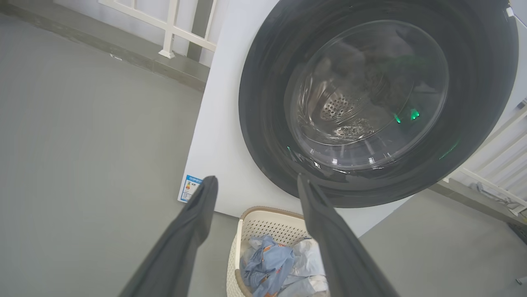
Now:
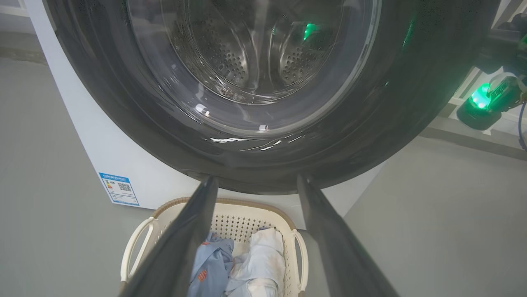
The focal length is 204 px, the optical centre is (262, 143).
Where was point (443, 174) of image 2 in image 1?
[411, 210]
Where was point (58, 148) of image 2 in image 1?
[108, 137]
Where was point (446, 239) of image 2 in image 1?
[415, 260]
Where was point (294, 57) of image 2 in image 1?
[374, 125]
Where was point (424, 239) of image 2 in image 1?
[402, 259]
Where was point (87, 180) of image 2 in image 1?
[146, 175]
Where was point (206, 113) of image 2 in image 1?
[305, 148]
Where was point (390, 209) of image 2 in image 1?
[379, 233]
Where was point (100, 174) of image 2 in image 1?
[187, 176]
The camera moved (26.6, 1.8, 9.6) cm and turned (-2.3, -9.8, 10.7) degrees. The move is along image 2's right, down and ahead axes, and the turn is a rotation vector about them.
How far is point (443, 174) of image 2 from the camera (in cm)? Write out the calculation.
Match in image 1: (411, 210)
Lens distortion: too large to triangulate
Depth ≈ 86.6 cm
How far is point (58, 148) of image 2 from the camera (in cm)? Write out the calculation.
Match in image 1: (108, 137)
Lens distortion: too large to triangulate
Depth ≈ 61.1 cm
